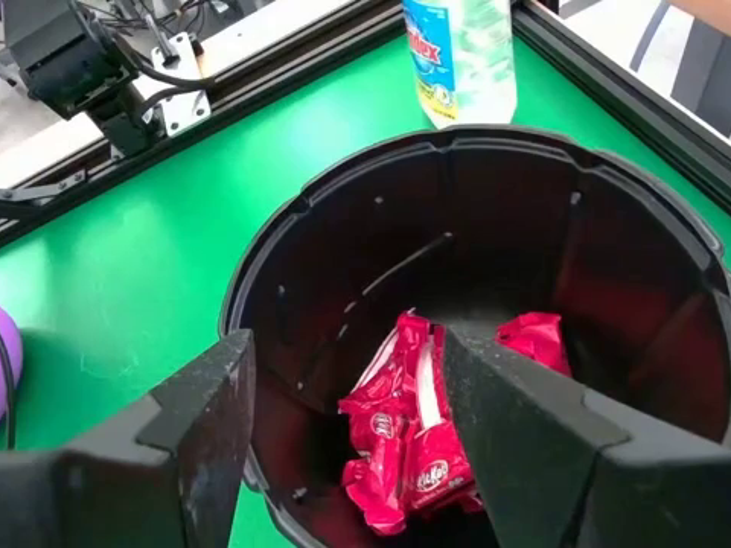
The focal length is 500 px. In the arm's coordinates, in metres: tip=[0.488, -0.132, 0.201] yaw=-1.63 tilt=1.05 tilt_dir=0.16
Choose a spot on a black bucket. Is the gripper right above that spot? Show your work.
Black bucket: pixel (485, 223)
Going straight down, the gripper lands at: (442, 501)
Gap right in the image ≈ 0.047 m
Gap up in the image ≈ 0.118 m
Image right, in the arm's axes = (cos(yaw), sin(yaw)) = (cos(-1.63), sin(-1.63)) = (-0.059, -0.998)
Image up, in the arm's axes = (-sin(yaw), cos(yaw)) = (0.998, -0.059)
Move = gap right · image right + gap up · image up = 0.047 · (-0.059, -0.998) + 0.118 · (0.998, -0.059) = (0.115, -0.054) m
New position = tip + move = (0.488, -0.132) + (0.115, -0.054) = (0.603, -0.186) m
Distance to move = √(0.115² + (-0.054)²) = 0.127 m
Lined up (within 0.02 m)? 0.127 ≥ 0.02, so no
